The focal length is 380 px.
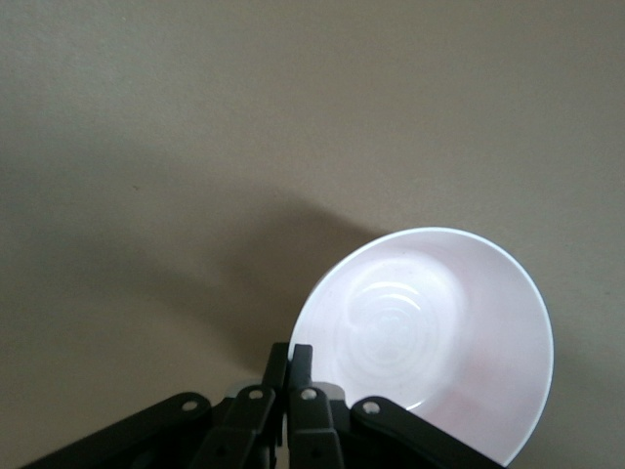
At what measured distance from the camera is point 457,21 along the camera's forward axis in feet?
0.81

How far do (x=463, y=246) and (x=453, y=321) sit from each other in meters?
0.05

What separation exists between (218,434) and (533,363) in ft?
0.47

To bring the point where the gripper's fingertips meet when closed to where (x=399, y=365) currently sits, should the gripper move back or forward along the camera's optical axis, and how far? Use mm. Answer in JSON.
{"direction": "forward", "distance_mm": 40}

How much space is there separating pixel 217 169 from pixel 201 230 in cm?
4.0

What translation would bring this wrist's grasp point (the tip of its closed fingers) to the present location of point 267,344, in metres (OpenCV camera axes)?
(-0.022, 0.008, 0.089)

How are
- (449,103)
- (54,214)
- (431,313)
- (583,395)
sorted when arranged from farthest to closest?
(583,395) → (449,103) → (54,214) → (431,313)

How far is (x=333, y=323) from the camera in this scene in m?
0.20

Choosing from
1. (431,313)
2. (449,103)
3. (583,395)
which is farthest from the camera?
(583,395)

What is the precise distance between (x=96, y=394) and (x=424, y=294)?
0.22 m

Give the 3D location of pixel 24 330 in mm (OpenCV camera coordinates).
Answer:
(-182, 57, 234)

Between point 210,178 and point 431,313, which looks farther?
point 210,178

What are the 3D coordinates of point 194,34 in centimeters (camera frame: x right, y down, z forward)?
(-7.4, -12.5, 23.0)

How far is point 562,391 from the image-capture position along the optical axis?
11.15 inches

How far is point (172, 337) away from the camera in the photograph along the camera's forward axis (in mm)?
245

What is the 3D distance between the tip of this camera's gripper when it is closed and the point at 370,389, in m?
0.06

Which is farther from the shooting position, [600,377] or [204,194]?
[600,377]

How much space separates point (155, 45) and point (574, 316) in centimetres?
34.2

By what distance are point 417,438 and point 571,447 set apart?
0.916 feet

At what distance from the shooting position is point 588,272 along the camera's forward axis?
0.28 meters

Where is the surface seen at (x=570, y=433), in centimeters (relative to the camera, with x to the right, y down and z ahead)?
(19.6, 14.9, 28.8)

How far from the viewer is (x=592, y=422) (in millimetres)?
289

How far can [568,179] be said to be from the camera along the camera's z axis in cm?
26.7

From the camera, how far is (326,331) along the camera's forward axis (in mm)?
193

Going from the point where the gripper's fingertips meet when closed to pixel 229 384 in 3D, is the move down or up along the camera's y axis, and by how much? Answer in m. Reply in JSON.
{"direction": "down", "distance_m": 0.035}

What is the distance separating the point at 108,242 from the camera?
0.772ft
